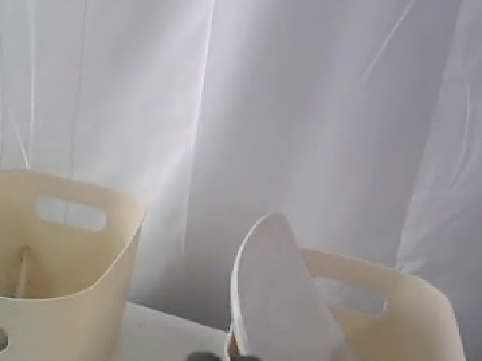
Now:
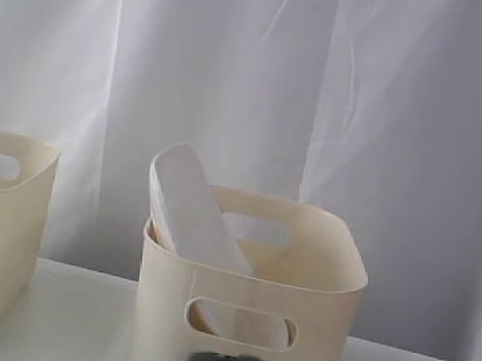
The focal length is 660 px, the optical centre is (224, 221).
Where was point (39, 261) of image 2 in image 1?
[127, 308]
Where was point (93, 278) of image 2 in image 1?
[180, 325]
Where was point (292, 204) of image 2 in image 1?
[391, 272]
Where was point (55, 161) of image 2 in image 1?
[141, 225]
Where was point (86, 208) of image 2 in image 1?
[174, 247]
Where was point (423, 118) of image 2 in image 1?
out of view
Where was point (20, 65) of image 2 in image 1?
[106, 102]
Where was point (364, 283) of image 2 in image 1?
out of view
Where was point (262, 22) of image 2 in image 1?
[362, 62]
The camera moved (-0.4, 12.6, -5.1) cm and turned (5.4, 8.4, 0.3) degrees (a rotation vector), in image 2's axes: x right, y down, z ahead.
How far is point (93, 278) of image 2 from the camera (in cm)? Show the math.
Same point in image 1: (180, 325)
Lens distortion: small
With the camera's turn undone = (180, 325) rotated by (-5.4, -8.4, -0.3) degrees = (80, 393)
Shift in y = 393 - 278 = 115 px
Pixels from centre = 393 - 221 = 172 px
Depth = (focal length * move down - pixels from centre * move ahead) / shift = (660 * 12.6 - 172 * (-5.1)) / 115 = (8316 - (-877.2)) / 115 = 9193.2 / 115 = 79.9 cm
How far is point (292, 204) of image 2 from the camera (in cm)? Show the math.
Same point in image 1: (391, 272)
Lens distortion: small
With the camera's turn undone = (391, 272) rotated by (-5.4, -8.4, -0.3) degrees = (293, 333)
Shift in y = 333 - 204 = 129 px
Pixels from centre = 333 - 221 = 112 px
Depth = (focal length * move down - pixels from centre * move ahead) / shift = (660 * 12.6 - 112 * (-5.1)) / 129 = (8316 - (-571.2)) / 129 = 8887.2 / 129 = 68.9 cm
